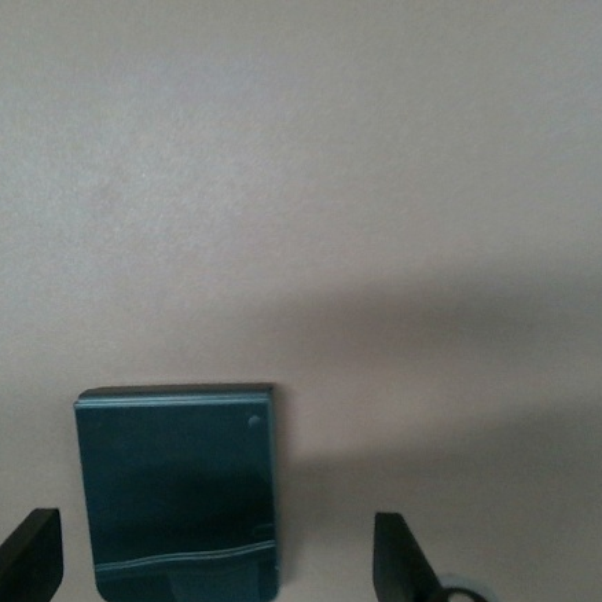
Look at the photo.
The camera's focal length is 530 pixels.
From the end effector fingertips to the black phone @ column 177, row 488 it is 3.8 cm.
